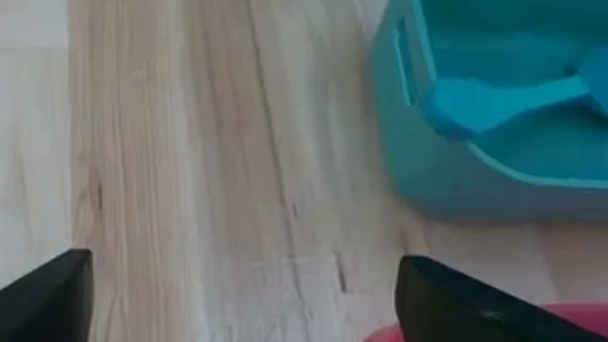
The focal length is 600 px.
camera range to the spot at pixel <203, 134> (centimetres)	22.7
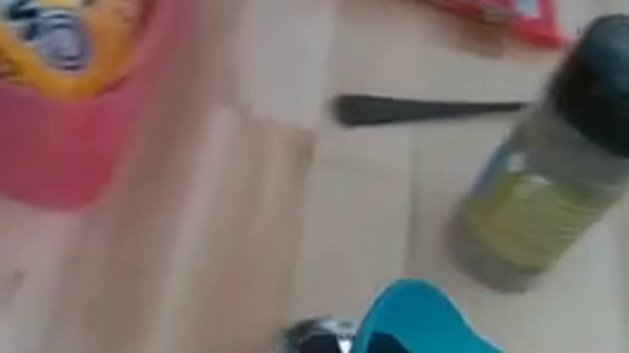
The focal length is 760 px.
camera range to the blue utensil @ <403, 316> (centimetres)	12.0
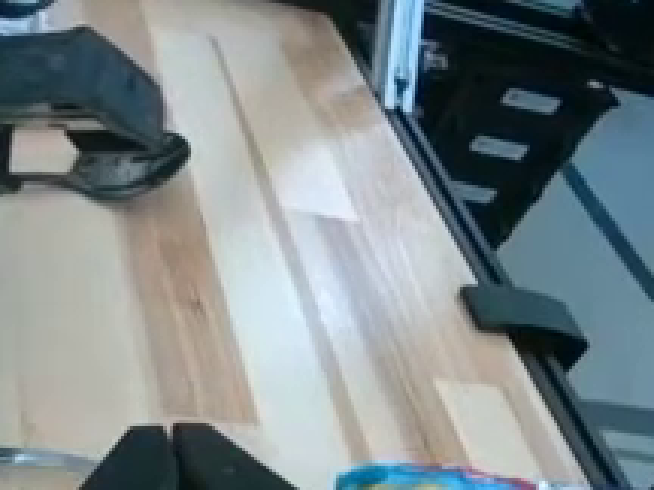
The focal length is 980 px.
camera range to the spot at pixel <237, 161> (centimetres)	49.1
